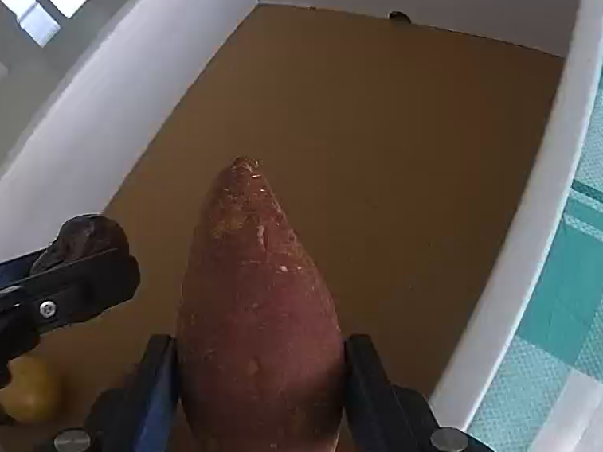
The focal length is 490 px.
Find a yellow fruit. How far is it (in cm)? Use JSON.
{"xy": [31, 399], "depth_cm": 28.6}
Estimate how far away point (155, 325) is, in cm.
31.1
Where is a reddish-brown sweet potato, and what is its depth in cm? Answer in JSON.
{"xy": [260, 344], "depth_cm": 10.1}
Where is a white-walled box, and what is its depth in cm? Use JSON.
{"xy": [172, 93], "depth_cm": 38.4}
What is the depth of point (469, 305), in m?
0.240
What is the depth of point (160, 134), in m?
0.387
